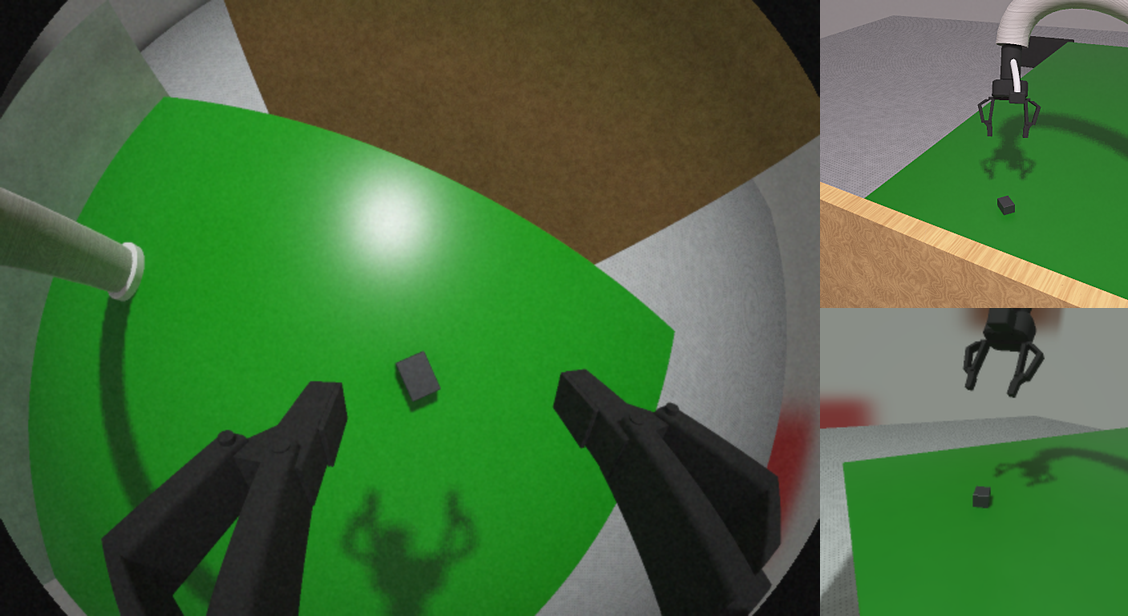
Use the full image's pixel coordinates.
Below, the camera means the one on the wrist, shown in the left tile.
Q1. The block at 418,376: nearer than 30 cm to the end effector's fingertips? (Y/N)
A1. Y.

